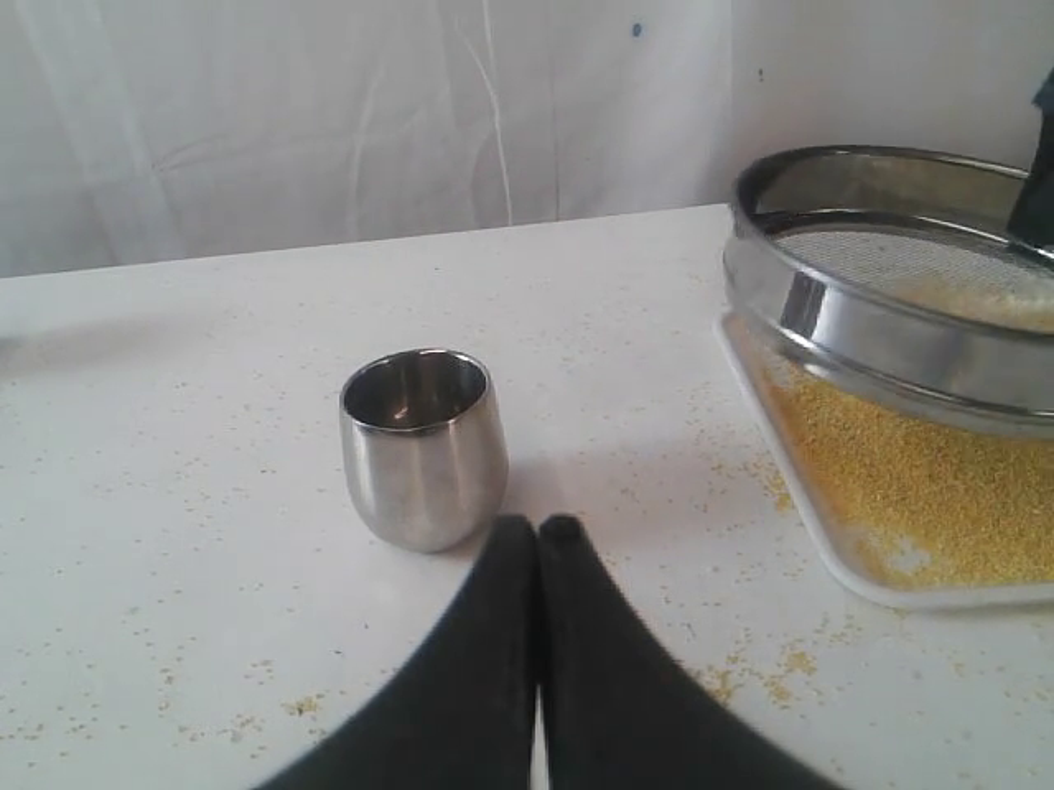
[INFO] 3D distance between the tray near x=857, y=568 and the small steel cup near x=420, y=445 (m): 0.19
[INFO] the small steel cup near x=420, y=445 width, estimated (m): 0.07
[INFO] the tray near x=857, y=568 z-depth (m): 0.35
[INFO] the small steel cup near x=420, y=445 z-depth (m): 0.33
